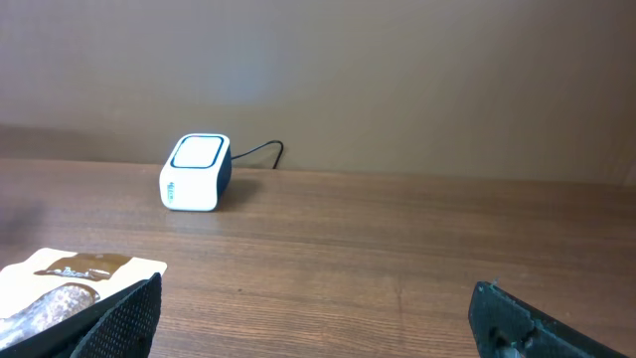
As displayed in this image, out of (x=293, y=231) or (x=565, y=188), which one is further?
(x=565, y=188)

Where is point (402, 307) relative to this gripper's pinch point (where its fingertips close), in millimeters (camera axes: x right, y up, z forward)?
(89, -97, 231)

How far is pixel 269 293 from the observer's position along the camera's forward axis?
343mm

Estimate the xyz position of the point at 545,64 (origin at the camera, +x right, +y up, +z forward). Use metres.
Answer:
(0.371, 0.183, 0.515)

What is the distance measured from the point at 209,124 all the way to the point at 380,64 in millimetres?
336

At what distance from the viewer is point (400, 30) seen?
51.6 centimetres

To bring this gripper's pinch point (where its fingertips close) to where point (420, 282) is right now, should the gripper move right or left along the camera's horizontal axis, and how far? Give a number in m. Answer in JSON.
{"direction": "right", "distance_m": 0.118}

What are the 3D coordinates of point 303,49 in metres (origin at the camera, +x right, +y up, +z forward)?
(-0.019, 0.217, 0.544)

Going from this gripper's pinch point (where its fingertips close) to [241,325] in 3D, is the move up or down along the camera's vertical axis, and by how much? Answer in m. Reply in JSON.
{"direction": "down", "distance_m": 0.106}

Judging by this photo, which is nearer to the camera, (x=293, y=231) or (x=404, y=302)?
(x=404, y=302)

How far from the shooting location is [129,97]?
24.21 inches

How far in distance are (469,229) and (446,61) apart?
0.903ft

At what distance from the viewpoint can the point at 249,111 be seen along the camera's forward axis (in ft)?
1.97

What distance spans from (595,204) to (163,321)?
64.4 cm

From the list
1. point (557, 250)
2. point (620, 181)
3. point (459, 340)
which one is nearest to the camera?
point (459, 340)

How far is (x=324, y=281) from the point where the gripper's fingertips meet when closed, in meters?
0.28

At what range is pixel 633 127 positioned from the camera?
543 mm

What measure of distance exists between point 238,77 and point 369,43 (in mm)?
235

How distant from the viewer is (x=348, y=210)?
0.50m

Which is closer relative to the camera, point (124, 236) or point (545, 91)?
point (124, 236)

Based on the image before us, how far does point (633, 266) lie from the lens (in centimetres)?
38.5

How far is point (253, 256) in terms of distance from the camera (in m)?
0.40

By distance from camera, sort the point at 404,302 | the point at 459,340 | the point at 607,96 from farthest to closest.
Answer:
the point at 607,96, the point at 404,302, the point at 459,340

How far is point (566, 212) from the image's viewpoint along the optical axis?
49.5cm

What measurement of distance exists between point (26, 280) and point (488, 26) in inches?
27.74

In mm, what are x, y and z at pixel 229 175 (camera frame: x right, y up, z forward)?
(-150, 4, 563)

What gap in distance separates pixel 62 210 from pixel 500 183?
2.424 ft
